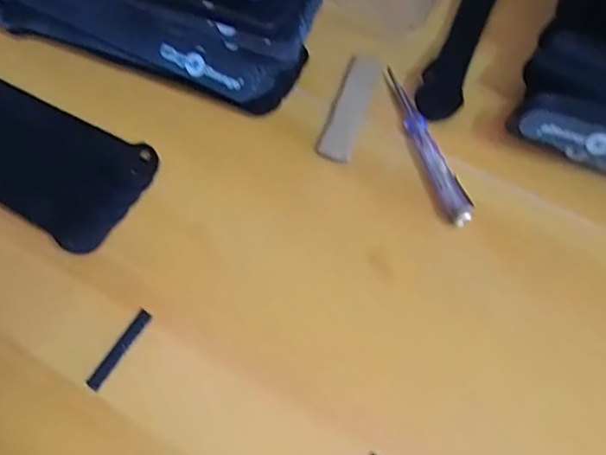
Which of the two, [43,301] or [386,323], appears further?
[386,323]

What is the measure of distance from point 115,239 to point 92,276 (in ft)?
0.082

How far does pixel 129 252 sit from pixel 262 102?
124 mm

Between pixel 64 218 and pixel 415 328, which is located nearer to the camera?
pixel 64 218

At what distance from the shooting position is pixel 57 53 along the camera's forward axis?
40.1cm

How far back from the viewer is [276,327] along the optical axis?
368 mm

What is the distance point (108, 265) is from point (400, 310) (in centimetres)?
18.7

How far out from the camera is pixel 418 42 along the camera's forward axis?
1.250 ft

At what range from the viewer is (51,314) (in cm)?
30.8

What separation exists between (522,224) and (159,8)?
257mm

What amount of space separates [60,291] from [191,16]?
0.573ft

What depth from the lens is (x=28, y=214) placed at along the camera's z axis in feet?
1.080

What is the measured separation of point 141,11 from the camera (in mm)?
333

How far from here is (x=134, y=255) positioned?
329mm

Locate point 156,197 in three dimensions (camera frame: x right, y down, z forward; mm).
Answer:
(-90, -18, 338)

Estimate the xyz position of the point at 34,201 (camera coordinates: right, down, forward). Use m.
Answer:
(-0.164, -0.016, 0.334)

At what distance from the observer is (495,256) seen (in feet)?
1.149

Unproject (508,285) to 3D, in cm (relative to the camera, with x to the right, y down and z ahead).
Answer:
(12.9, 3.7, 34.4)

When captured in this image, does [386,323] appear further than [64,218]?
Yes

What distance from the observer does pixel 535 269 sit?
13.34 inches
